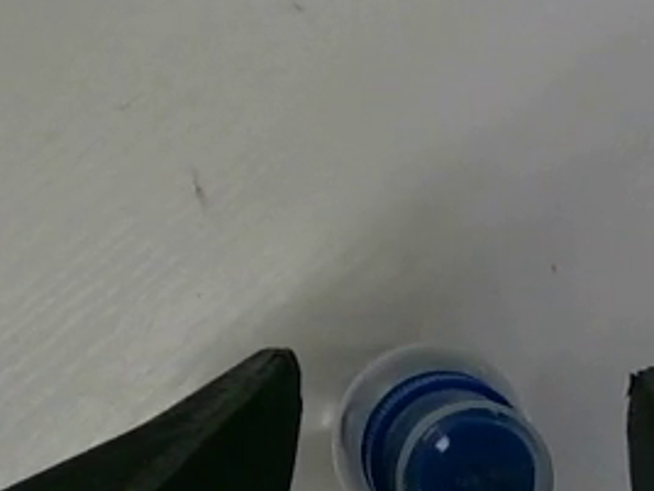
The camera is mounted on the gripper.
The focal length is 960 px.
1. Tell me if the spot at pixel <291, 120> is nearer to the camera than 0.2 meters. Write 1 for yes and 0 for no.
0
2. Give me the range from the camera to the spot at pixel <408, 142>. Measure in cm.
23.5 centimeters
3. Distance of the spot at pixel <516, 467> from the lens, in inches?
4.0 inches
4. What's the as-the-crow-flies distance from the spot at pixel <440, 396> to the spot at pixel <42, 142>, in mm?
150 millimeters
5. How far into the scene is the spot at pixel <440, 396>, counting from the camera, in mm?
116 millimeters
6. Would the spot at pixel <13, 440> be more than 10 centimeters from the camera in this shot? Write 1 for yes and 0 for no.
1
